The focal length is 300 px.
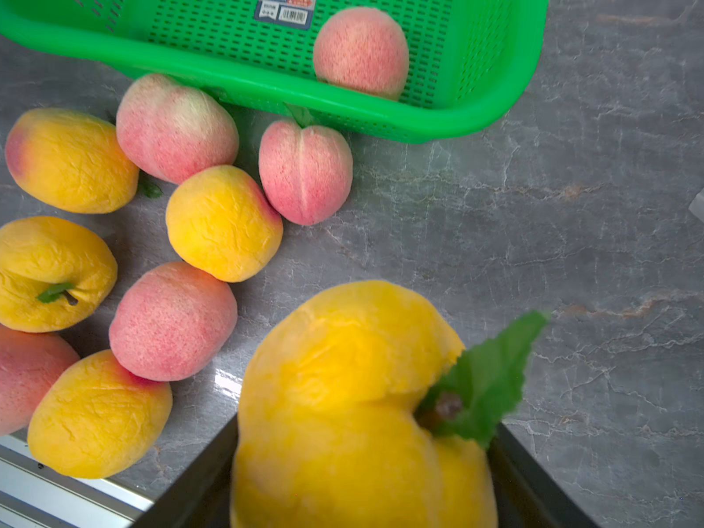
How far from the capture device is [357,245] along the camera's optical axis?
0.270 meters

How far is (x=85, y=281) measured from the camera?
0.233 meters

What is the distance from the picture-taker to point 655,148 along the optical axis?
269 mm

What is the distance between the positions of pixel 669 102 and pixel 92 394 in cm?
53.2

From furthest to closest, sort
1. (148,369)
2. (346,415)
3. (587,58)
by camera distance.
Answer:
1. (587,58)
2. (148,369)
3. (346,415)

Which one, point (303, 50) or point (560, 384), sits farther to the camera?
point (303, 50)

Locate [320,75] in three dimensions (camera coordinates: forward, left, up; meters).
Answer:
(0.227, 0.024, 0.136)

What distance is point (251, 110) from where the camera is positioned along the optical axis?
0.277 metres

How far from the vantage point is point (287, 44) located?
28.2cm

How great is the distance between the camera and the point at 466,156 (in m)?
0.274

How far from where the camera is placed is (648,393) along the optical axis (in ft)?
0.822

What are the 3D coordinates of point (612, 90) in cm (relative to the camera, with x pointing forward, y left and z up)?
(27.5, -25.1, 15.5)

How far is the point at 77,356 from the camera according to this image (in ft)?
0.830

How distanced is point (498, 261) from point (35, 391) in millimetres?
371

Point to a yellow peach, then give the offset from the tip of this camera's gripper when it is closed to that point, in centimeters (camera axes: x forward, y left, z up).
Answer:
(343, 389), offset (-2.6, 0.5, 2.2)

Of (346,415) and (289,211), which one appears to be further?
(289,211)

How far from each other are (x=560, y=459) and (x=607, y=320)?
0.388 ft

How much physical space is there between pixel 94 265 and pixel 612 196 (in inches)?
17.49
